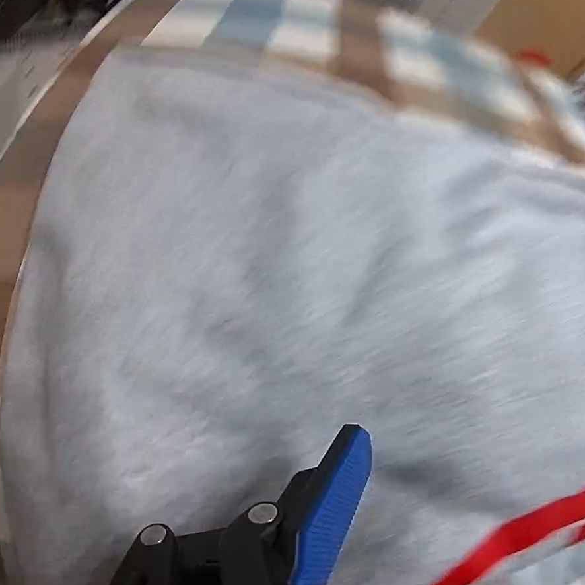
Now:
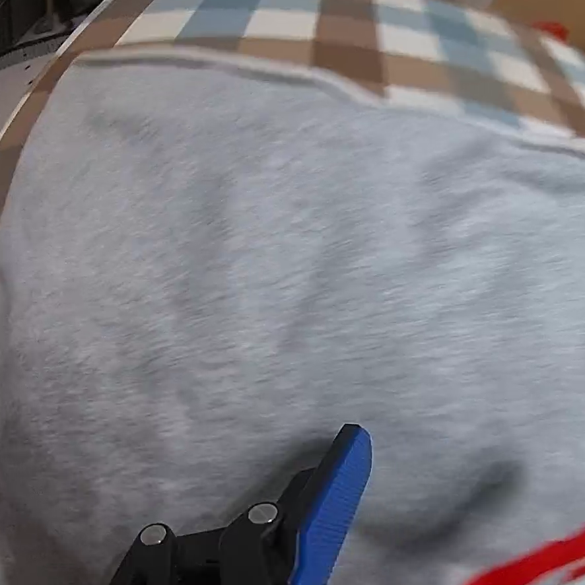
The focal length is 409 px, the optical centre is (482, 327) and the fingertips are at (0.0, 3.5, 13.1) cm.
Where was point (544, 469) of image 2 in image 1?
[547, 454]
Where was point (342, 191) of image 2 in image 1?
[371, 199]
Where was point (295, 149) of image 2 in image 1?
[327, 158]
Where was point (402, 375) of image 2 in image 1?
[428, 363]
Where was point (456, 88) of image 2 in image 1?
[461, 112]
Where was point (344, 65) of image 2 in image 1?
[363, 82]
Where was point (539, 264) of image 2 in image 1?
[540, 273]
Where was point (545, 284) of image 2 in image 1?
[545, 291]
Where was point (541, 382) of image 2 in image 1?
[543, 376]
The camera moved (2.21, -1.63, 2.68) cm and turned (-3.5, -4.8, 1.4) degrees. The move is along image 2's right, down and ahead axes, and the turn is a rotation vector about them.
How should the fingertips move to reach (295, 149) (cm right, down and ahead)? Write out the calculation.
Same point in image 1: (327, 158)
Lens distortion: too large to triangulate
Estimated depth ≈ 13.2 cm
Right of the camera ≈ -7.1 cm
Down from the camera ≈ -6.8 cm
From the fingertips = (right, down, depth) − fingertips = (-7.1, -6.8, 13.2) − (0.0, 3.5, 13.1) = (-7.1, -10.3, 0.1) cm
Would closing now pinch that exact spot? no
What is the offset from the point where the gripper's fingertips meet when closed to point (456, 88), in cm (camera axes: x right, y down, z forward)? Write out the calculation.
Same point in image 1: (461, 112)
Lens distortion: large, but it mostly cancels out here
Without the rotation = (461, 112) rotated by (3.5, 4.8, -1.4) degrees = (489, 80)
Shift in x = 489 − 456 = 33 px
Pixels from centre = 489 − 482 = 7 px
Depth = (focal length × move right − pixels from centre × move ahead) ÷ shift = (409 × 2.21 − 7 × 2.68) ÷ 33 = (903.89 − 18.76) ÷ 33 = 885.13 ÷ 33 = 26.8 cm
Right of the camera ≈ -1.9 cm
Down from the camera ≈ -18.0 cm
From the fingertips = (right, down, depth) − fingertips = (-1.9, -18.0, 26.8) − (0.0, 3.5, 13.1) = (-1.9, -21.5, 13.7) cm
Would closing now pinch that exact spot? no
